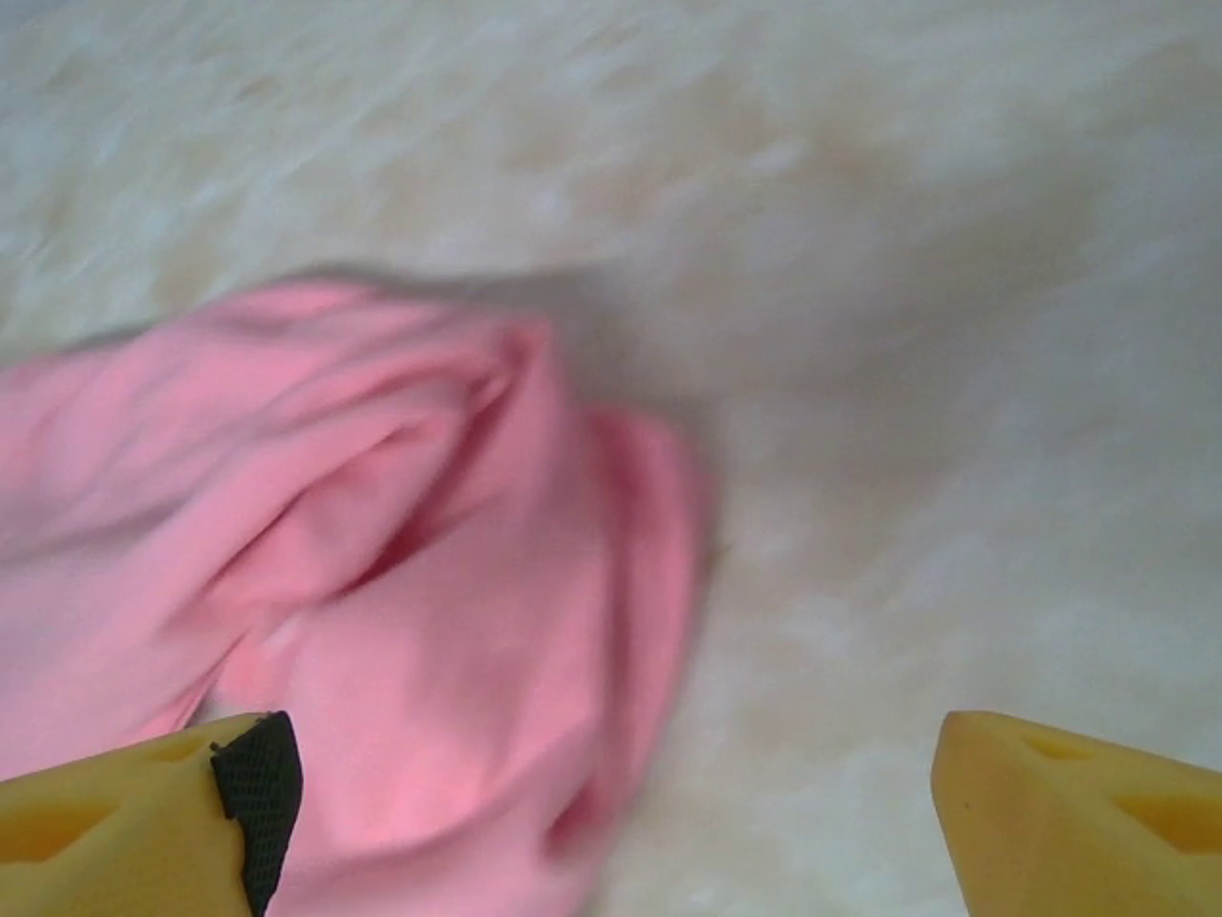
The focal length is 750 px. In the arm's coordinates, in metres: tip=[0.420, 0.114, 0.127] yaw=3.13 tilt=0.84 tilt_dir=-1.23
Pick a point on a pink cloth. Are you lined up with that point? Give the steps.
Pink cloth: at (384, 612)
Going straight down, the gripper lands at: (773, 732)
Offset right in the image ≈ -0.090 m
Offset up in the image ≈ 0.030 m
Image right, in the arm's axes = (cos(yaw), sin(yaw)) = (cos(3.13), sin(3.13)) = (-1.000, 0.012)
Image up, in the arm's axes = (-sin(yaw), cos(yaw)) = (-0.012, -1.000)
Move = offset right × image right + offset up × image up = -0.090 × (-1.000, 0.012) + 0.030 × (-0.012, -1.000) = (0.090, -0.031) m
Goal = tip + move = (0.420, 0.114) + (0.090, -0.031) = (0.510, 0.083) m
Distance to move = √(0.090² + (-0.031)²) = 0.095 m
Lined up (within 0.02 m)? 0.095 ≥ 0.02, so no
